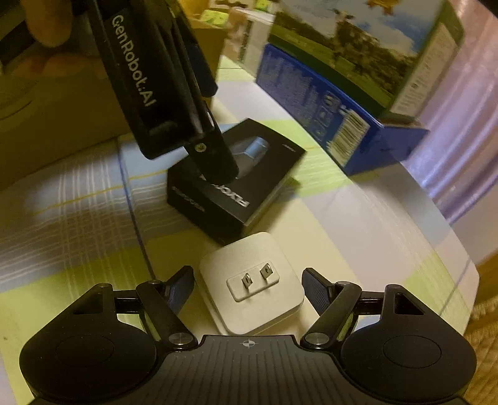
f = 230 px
Could you work out how the white plug adapter at x=249, y=286 must move to reach the black box at x=225, y=210, in terms of the camera's left/right, up/down and forward/back? (in millimeters)
Answer: Left by 17 millimeters, then up by 41 millimeters, then forward by 44 millimeters.
Along the camera's axes, how far is it from the black box at x=225, y=210 to the blue box at x=360, y=144 in each of left/right, up/down and forward/back? (in millimeters)
Answer: Right by 160 millimeters, then up by 88 millimeters, then forward by 101 millimeters.
With the gripper camera view in mind, would the white plug adapter be narrower than 31 millimeters? (yes/no)
Answer: No.
